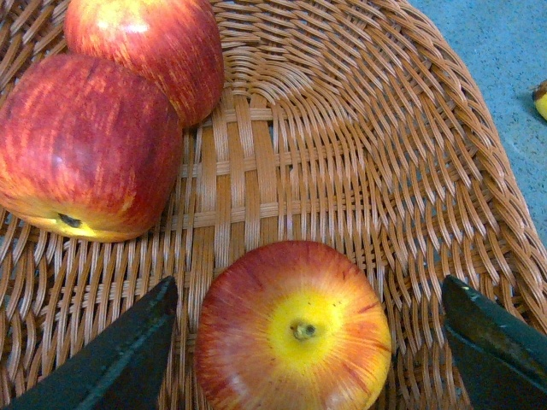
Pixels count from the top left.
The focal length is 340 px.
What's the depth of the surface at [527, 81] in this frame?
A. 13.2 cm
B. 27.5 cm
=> B
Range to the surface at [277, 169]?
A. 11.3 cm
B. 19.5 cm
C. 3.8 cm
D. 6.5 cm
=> B
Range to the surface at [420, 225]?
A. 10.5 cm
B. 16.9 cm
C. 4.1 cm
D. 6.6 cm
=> B
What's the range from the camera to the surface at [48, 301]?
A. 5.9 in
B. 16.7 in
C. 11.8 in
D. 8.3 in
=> A
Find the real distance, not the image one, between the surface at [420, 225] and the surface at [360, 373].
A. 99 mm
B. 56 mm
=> A
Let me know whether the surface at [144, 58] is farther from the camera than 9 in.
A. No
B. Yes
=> A
